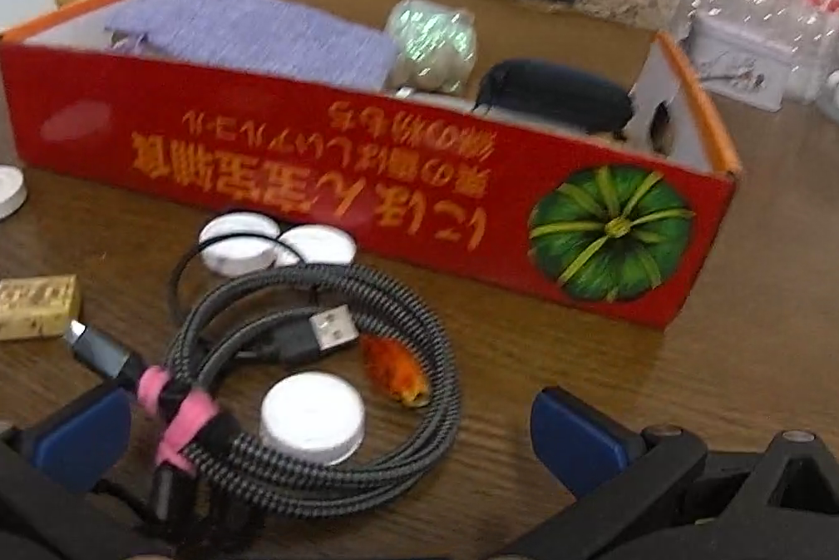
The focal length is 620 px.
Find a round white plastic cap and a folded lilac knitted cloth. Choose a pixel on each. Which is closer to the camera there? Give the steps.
Round white plastic cap: at (313, 416), depth ~ 16.6 cm
Folded lilac knitted cloth: at (249, 40), depth ~ 30.6 cm
Depths: 16.6 < 30.6
Closer: round white plastic cap
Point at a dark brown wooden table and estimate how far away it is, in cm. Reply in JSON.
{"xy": [789, 352], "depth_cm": 21.1}
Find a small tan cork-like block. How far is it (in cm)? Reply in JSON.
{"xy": [37, 308], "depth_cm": 19.9}
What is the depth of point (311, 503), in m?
0.15
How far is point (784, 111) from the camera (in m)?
0.48
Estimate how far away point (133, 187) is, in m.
0.28
